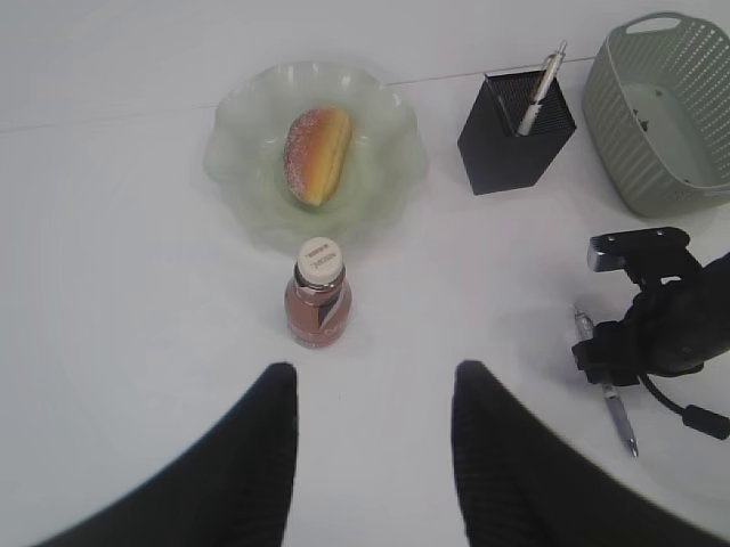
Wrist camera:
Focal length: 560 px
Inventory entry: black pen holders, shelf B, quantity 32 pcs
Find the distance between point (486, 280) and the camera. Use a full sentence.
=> Point (486, 280) lies at roughly 57.4 cm from the camera.
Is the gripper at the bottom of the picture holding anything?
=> No, its two fingers are open with nothing between them.
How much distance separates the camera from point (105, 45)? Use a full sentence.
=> Point (105, 45) appears at a camera distance of 64.9 cm.
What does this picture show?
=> A white tabletop seen from above holds a bowl with a bread-like item in it, a bottle with a pale cap, a black holder with a pen, and a green basket, with a black robotic gripper at the right and two dark jaws at the bottom.
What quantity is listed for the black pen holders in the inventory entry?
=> 32 pcs
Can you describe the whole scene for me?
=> Several items sit on a white surface, including a pale green wavy-edged bowl with a bread-like item inside, a brownish bottle with a light cap, a black holder with a pen standing in it, and a green basket. On the right, a black robotic gripper is positioned over a pen-like object lying on the surface. Two dark, blurry gripper fingers reach in from the bottom edge.
